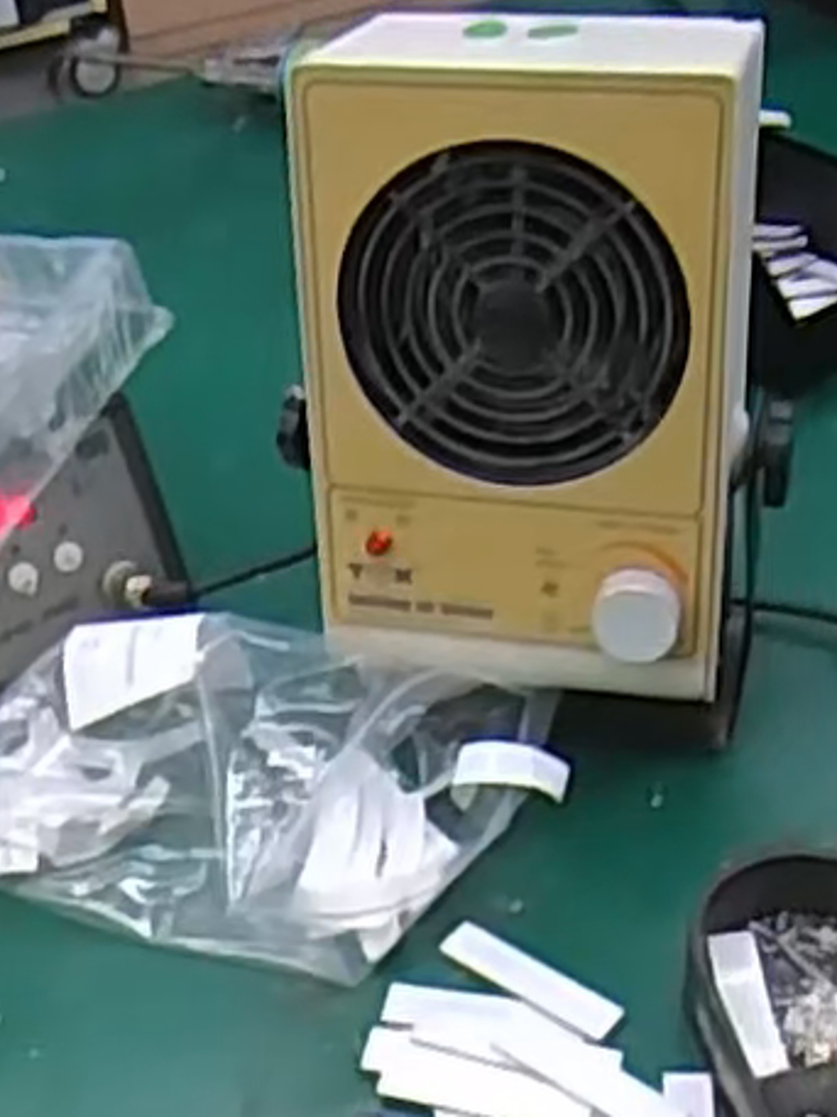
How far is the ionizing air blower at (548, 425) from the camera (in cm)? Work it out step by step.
Edges: (653, 14), (639, 735)
True size ~ 25.1 cm
Size in the image = sqrt((653 - 639)**2 + (735 - 14)**2) = 721 px
Focal length ~ 1630 px
Depth = focal length * true size / size in the image = 1630 * 25.1 / 721 = 56.7 cm
